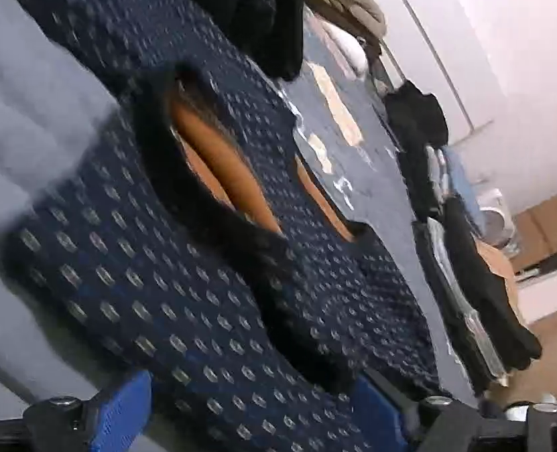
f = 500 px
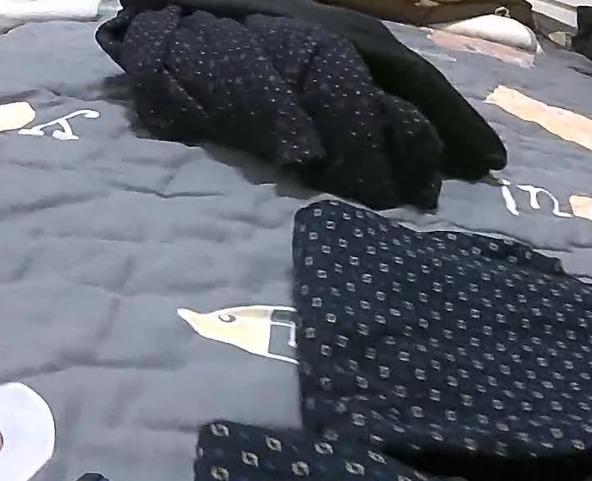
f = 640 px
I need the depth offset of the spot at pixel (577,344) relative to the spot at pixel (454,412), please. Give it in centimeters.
6.2

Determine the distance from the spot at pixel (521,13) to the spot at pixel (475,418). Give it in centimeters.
152.4

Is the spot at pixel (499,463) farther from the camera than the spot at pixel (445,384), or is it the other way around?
spot at pixel (445,384)

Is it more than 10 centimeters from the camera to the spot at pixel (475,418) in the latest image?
Yep

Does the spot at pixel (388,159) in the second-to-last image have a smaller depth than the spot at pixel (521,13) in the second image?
Yep

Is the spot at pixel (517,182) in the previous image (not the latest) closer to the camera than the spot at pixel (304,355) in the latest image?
Nope

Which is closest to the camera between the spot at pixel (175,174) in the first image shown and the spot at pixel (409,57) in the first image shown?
spot at pixel (175,174) in the first image shown

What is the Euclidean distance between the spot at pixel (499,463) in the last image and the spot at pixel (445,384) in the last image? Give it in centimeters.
5.0

